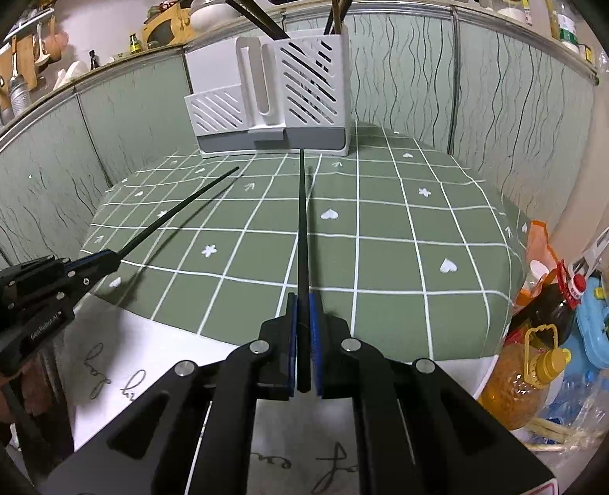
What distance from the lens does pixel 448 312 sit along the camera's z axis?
13.2 cm

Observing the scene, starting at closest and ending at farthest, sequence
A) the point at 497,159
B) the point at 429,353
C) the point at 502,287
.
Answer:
1. the point at 429,353
2. the point at 502,287
3. the point at 497,159

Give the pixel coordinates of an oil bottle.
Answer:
(526, 379)

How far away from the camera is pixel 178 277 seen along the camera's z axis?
17.8 cm

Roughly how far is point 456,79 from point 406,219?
1.551 feet

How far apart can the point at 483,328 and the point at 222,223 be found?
0.764 feet

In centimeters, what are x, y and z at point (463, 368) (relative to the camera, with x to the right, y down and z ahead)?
(9.4, 7.1, 10.5)

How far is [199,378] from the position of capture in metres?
0.065

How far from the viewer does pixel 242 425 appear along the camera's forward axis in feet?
0.154

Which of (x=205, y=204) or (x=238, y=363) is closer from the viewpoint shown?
(x=238, y=363)

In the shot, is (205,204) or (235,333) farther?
(205,204)

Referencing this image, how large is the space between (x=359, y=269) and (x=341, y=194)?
0.094 m

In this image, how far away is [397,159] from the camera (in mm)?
288

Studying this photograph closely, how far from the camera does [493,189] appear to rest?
0.211 meters

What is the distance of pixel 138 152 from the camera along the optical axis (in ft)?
2.082

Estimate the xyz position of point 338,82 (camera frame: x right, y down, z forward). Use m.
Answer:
(0.041, -0.193, 0.232)

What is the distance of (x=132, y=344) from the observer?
0.441 ft

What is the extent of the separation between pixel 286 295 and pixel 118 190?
1.243 feet
